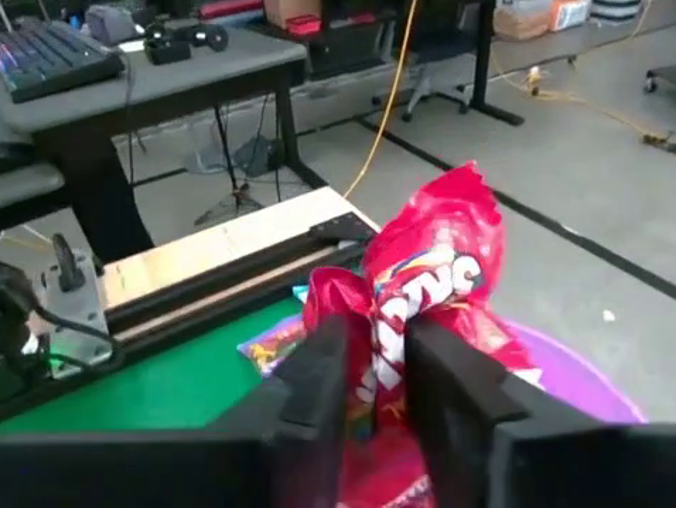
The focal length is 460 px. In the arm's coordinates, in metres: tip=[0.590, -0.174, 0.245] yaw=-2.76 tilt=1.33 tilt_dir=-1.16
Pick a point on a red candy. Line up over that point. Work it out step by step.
Red candy: at (433, 287)
Going straight down, the gripper lands at: (382, 334)
Gap right in the image ≈ 0.011 m
Gap up in the image ≈ -0.001 m
Image right, in the arm's axes = (cos(yaw), sin(yaw)) = (cos(-2.76), sin(-2.76)) = (-0.928, -0.372)
Image up, in the arm's axes = (-sin(yaw), cos(yaw)) = (0.372, -0.928)
Move = gap right * image right + gap up * image up = 0.011 * (-0.928, -0.372) + (-0.001) * (0.372, -0.928) = (-0.011, -0.003) m
Target = tip + move = (0.590, -0.174) + (-0.011, -0.003) = (0.579, -0.177) m
Length of the move = sqrt((-0.011)^2 + (-0.003)^2) = 0.011 m
Lined up before the move (within 0.02 m)? 0.011 < 0.02, so yes
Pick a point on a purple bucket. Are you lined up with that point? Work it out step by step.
Purple bucket: at (586, 384)
Going straight down, the gripper lands at: (382, 334)
Gap right in the image ≈ 0.102 m
Gap up in the image ≈ 0.071 m, after correcting for the viewing angle (in raw pixels, the point is below the landing spot)
Image right, in the arm's axes = (cos(yaw), sin(yaw)) = (cos(-2.76), sin(-2.76)) = (-0.928, -0.372)
Image up, in the arm's axes = (-sin(yaw), cos(yaw)) = (0.372, -0.928)
Move = gap right * image right + gap up * image up = 0.102 * (-0.928, -0.372) + 0.071 * (0.372, -0.928) = (-0.068, -0.104) m
Target = tip + move = (0.590, -0.174) + (-0.068, -0.104) = (0.522, -0.278) m
Length of the move = sqrt((-0.068)^2 + (-0.104)^2) = 0.124 m
Lined up (within 0.02 m)? 0.124 >= 0.02, so no
